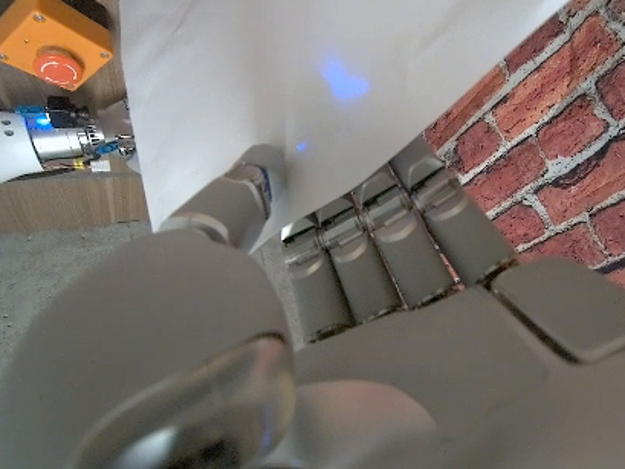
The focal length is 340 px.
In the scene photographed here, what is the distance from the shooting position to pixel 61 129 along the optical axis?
1.461 ft

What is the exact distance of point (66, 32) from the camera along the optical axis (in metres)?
0.364

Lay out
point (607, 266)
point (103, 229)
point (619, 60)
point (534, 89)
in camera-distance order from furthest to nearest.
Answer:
point (103, 229)
point (534, 89)
point (607, 266)
point (619, 60)

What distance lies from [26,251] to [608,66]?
3.413ft

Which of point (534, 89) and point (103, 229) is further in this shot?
point (103, 229)

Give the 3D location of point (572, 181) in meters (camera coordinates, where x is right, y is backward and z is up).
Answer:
(0.361, -0.423, 0.068)

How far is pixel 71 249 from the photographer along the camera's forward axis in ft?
2.664

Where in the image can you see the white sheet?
[338, 54]

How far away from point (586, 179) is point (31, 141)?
0.680 m

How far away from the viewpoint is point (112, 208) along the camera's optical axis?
0.803 m

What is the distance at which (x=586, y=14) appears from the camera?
1.248 ft

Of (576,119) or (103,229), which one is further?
(103,229)

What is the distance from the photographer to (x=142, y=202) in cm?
81.4

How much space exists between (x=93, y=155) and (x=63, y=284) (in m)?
0.431

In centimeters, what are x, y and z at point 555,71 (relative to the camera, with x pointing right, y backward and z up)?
(33.5, -42.2, 20.8)

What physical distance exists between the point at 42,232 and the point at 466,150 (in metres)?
0.868

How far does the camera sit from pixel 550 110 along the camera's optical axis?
43.6cm

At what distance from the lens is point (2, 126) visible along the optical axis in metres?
0.426
